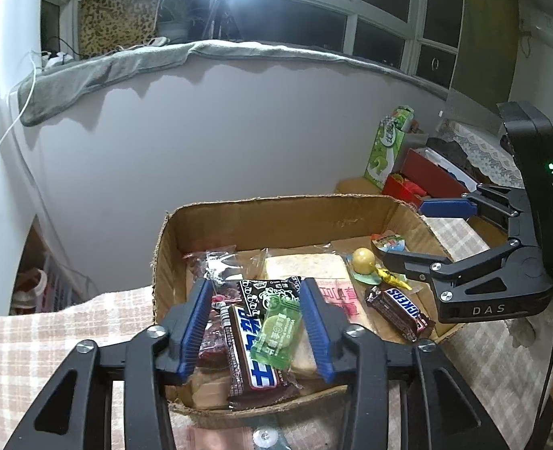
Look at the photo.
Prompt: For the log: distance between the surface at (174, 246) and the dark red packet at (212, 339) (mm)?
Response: Roughly 99 mm in a straight line.

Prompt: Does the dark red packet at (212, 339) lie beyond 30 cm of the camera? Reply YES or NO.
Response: NO

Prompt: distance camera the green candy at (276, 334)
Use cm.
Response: The green candy at (276, 334) sits about 14.0 cm away.

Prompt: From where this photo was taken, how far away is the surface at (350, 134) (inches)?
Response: Roughly 29.8 in from the viewpoint.

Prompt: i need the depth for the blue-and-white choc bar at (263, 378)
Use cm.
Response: The blue-and-white choc bar at (263, 378) sits about 12.2 cm away.

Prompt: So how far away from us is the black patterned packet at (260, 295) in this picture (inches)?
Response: The camera is 6.2 in from the black patterned packet at (260, 295).

